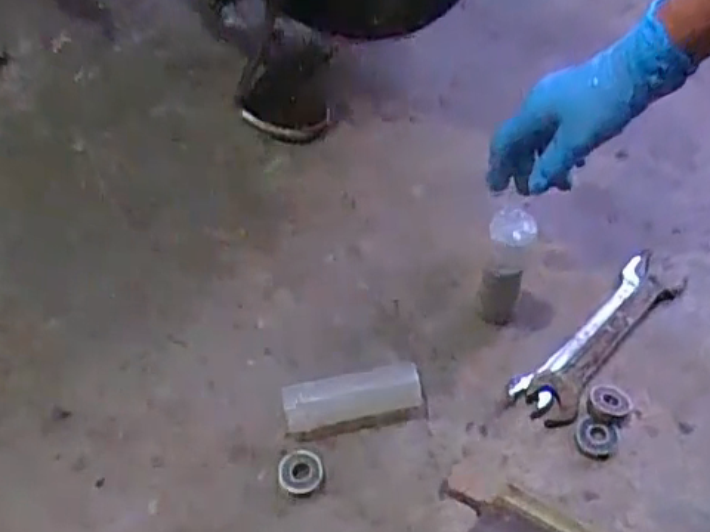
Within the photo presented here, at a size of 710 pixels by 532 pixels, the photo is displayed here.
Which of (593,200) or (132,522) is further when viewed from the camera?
(593,200)

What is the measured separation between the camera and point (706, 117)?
779mm

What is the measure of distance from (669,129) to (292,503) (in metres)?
0.494

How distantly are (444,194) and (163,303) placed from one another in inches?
11.04

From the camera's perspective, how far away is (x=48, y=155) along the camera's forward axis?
0.816 m

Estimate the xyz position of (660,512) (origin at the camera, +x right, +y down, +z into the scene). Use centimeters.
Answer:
(21.5, 17.4, 56.3)

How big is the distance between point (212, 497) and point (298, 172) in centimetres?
30.6

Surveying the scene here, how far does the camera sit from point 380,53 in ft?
2.607

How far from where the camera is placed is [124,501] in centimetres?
58.2

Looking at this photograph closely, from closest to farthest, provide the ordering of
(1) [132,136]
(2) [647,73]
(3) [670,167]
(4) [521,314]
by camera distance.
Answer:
(2) [647,73], (4) [521,314], (3) [670,167], (1) [132,136]

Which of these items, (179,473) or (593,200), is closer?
(179,473)

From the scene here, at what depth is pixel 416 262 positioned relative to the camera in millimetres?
704

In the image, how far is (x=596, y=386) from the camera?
618 millimetres

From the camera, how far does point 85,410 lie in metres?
0.630

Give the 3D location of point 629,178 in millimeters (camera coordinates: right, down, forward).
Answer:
(257, -82, 765)

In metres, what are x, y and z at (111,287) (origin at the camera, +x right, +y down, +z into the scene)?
(-0.199, 0.018, 0.680)

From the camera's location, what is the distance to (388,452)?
0.629 meters

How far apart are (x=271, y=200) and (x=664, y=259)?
13.57 inches

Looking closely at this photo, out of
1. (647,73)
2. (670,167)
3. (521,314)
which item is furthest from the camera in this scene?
(670,167)

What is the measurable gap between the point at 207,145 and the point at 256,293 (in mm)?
204

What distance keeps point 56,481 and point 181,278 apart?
18.6 cm

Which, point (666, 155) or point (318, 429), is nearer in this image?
point (318, 429)

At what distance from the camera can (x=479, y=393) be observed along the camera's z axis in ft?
2.111
